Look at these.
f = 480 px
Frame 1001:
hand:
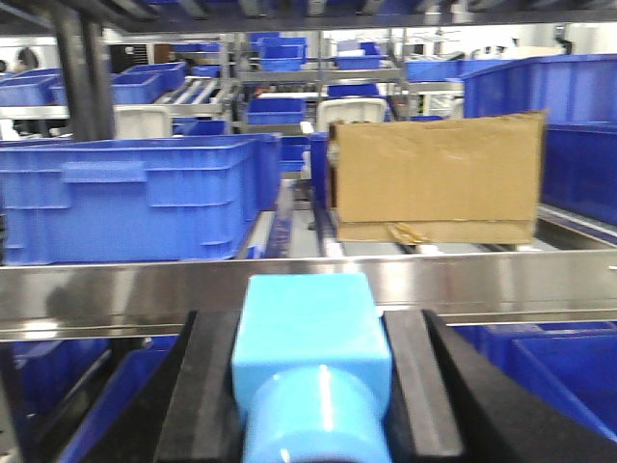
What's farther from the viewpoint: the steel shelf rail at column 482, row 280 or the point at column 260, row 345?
The steel shelf rail at column 482, row 280.
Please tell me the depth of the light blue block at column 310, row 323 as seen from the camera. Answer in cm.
9.8 centimetres.
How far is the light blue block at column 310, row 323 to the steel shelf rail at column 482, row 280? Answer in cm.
58.8 centimetres.
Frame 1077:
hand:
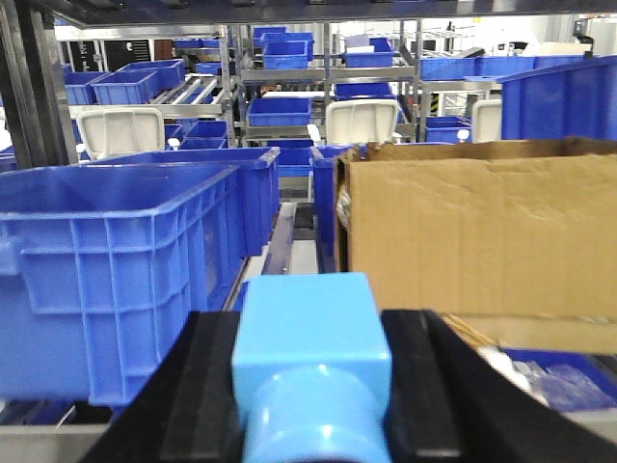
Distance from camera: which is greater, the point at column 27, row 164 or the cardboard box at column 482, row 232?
The point at column 27, row 164.
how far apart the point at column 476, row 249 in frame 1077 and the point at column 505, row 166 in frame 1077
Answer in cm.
9.4 centimetres.
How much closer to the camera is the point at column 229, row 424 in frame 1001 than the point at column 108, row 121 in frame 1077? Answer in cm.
204.7 centimetres.
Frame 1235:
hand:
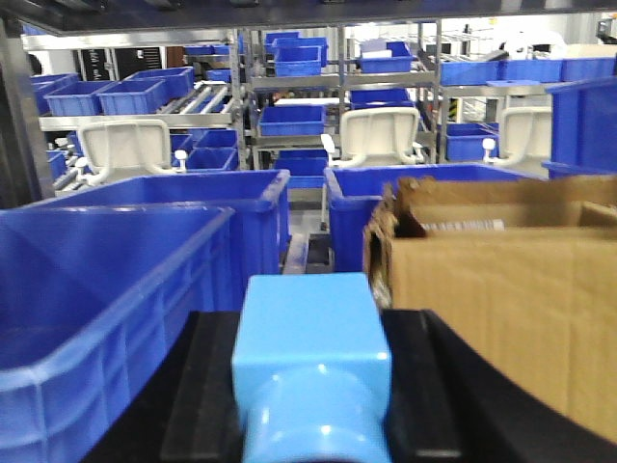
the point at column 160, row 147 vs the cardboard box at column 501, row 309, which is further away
The point at column 160, row 147.
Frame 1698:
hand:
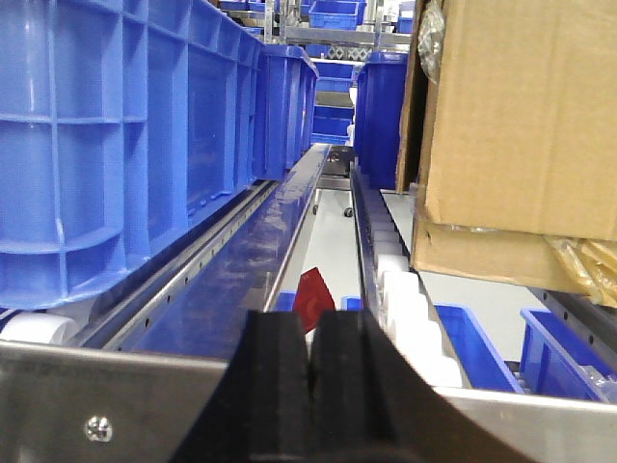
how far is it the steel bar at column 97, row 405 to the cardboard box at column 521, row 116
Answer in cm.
25.3 centimetres.
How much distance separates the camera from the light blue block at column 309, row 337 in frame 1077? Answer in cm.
8.9 centimetres.
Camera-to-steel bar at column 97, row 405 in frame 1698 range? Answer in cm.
17.7 centimetres.
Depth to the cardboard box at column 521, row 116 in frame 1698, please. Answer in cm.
27.1 centimetres.
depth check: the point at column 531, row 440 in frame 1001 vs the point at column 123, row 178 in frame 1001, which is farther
The point at column 123, row 178 in frame 1001.
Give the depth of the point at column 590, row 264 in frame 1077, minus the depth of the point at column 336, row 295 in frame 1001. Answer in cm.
35.7 centimetres.
